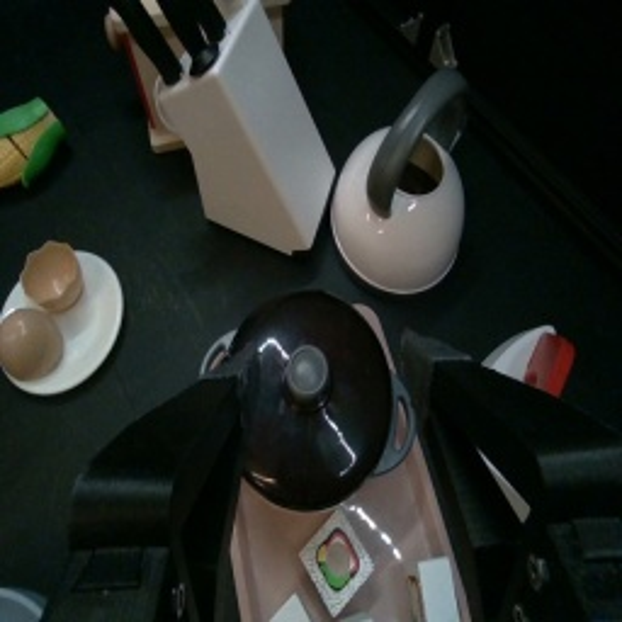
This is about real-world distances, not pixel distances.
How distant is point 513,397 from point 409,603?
0.27 meters

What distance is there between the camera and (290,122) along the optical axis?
1.186 feet

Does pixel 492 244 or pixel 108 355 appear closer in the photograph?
pixel 108 355

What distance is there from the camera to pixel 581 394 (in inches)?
15.03

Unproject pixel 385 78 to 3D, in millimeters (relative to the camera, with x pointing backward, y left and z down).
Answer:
(-518, -102, -238)

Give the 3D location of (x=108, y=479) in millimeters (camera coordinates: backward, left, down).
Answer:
(-73, 39, 24)

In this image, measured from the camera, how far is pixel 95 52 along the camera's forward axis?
49.8cm

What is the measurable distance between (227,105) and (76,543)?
0.28 meters

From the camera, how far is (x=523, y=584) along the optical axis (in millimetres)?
77

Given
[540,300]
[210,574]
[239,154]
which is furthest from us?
[540,300]

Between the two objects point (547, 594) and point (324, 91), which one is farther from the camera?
point (324, 91)

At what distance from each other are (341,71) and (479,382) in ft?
1.61

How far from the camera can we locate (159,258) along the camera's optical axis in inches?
15.49

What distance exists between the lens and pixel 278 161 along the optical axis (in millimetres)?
349

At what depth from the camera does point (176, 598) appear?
70 mm

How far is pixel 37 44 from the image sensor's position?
0.49m

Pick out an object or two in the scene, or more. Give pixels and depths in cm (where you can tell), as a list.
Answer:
- kettle (402, 207)
- pot (304, 402)
- knife block (244, 134): 31.7 cm

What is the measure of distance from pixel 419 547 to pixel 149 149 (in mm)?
423
